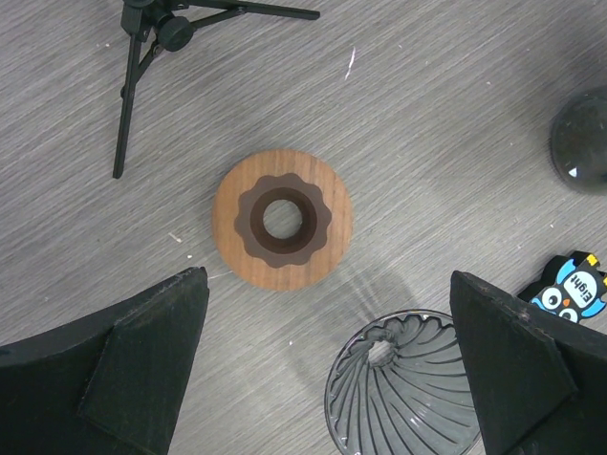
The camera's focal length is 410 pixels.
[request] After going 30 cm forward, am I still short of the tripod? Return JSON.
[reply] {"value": false}
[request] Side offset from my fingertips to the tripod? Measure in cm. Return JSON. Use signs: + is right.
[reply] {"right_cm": -8.9}
